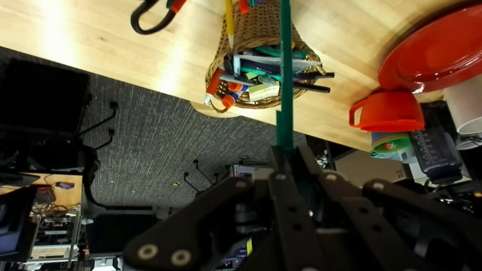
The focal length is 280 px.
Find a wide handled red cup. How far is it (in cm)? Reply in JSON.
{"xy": [393, 111], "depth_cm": 62.7}
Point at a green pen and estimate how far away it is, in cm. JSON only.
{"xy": [287, 87], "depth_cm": 16.7}
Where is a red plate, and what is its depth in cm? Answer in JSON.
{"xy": [437, 53], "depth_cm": 57.1}
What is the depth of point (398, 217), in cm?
11.0
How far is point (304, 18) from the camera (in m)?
0.47
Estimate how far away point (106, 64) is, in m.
0.54
